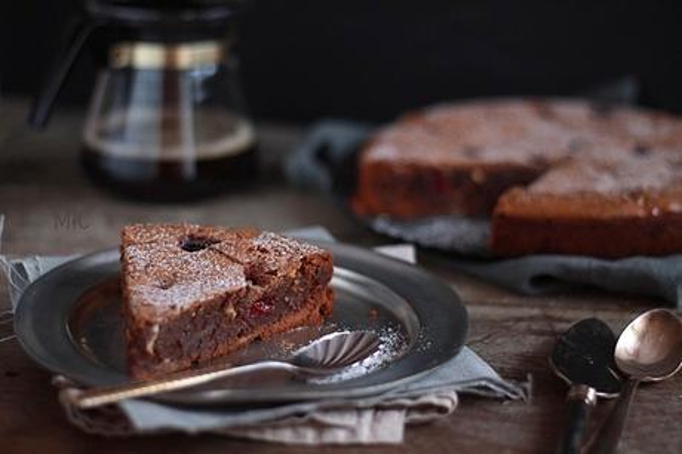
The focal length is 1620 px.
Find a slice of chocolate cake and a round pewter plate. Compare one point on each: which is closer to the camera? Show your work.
Slice of chocolate cake: at (214, 293), depth ≈ 75.1 cm
Round pewter plate: at (362, 300), depth ≈ 83.9 cm
Comparison: 75.1 < 83.9
Closer: slice of chocolate cake
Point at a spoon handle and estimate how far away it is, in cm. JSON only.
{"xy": [157, 385], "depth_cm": 70.5}
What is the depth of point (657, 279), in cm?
87.4
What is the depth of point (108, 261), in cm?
84.5
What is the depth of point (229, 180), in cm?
101.8
